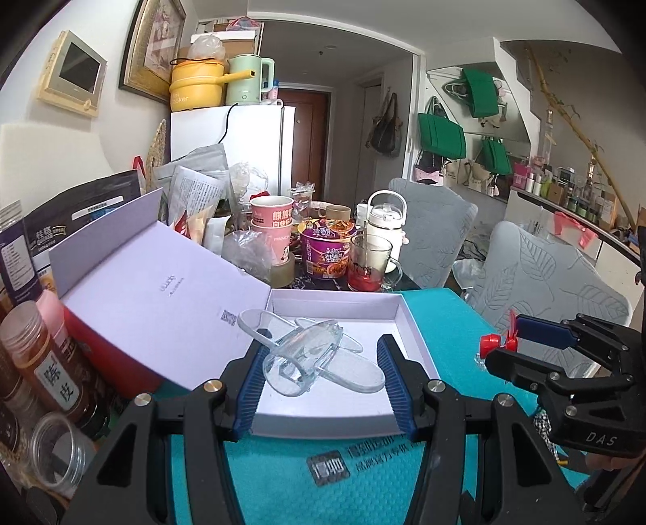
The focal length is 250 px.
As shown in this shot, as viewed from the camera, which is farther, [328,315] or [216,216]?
[216,216]

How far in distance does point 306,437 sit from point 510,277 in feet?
1.84

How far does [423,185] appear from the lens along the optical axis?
89.5cm

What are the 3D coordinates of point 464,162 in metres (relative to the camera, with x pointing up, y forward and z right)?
(1.074, 1.931, 1.386)

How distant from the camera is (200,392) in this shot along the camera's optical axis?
72 mm

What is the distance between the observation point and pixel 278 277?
51.4cm

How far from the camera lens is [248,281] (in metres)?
0.37

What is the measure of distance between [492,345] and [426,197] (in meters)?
0.85

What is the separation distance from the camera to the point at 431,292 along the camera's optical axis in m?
0.50

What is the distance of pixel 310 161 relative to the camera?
12.169 feet

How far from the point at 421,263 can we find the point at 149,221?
0.78m

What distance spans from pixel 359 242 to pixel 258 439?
422 millimetres

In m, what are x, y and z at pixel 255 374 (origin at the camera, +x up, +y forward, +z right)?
(-0.040, 0.091, -0.026)

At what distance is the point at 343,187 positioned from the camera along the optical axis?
3.43m

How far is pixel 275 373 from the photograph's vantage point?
0.320 feet

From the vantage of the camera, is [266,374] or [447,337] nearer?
[266,374]

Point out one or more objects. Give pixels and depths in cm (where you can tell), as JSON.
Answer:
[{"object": "open white box", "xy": [416, 343], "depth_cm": 33.0}, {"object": "teal mat", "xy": [444, 323], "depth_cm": 42.2}, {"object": "red propeller", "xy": [499, 342]}]

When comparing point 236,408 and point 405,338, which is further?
point 405,338
